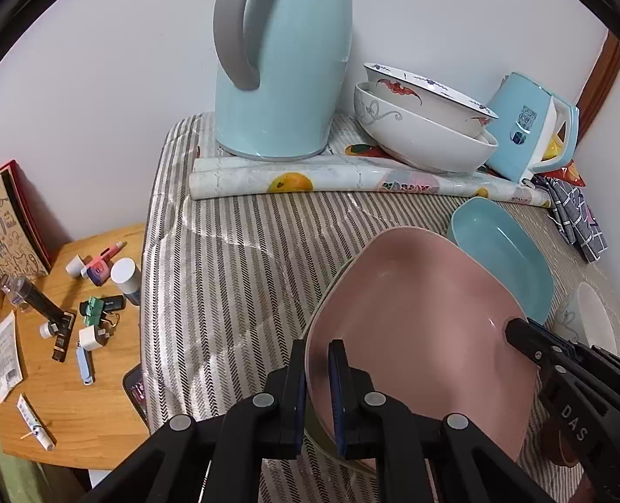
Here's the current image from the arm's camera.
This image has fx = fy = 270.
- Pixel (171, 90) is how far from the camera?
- 10.5 in from the camera.
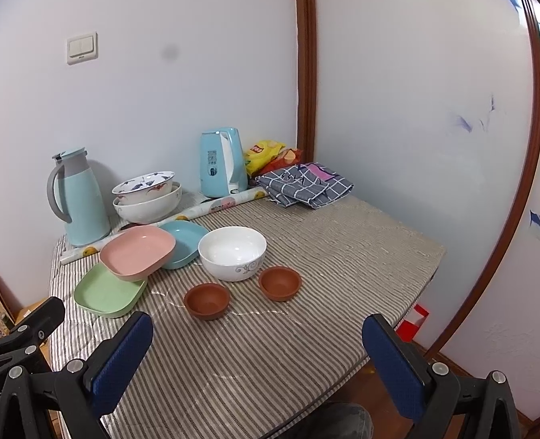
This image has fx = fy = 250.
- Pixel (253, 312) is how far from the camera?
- 14.6 in from the camera.
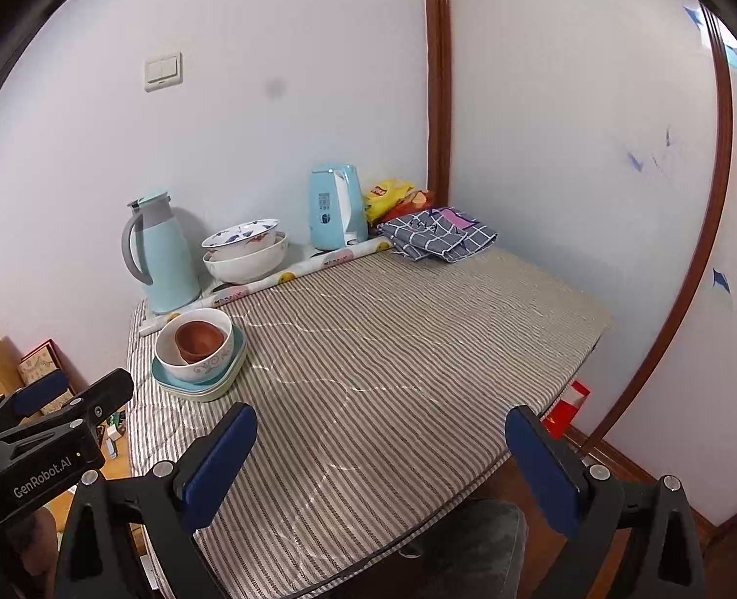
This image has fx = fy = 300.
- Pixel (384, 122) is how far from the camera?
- 31.2 in from the camera.
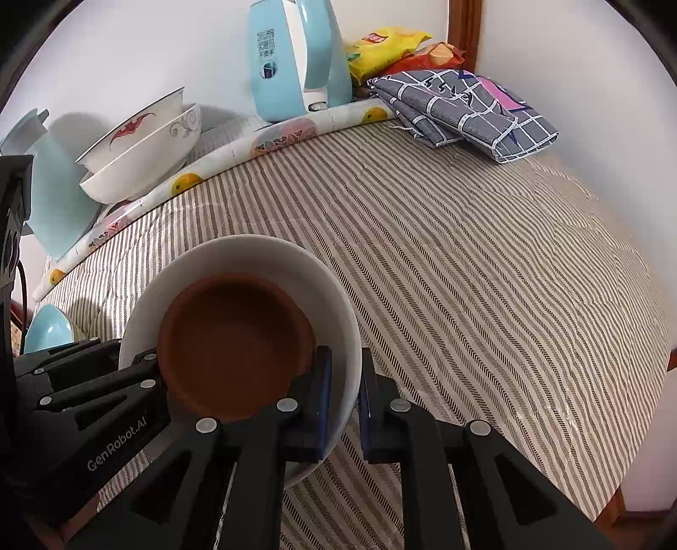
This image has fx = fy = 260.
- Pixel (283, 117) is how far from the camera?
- 11.6 in from the camera.
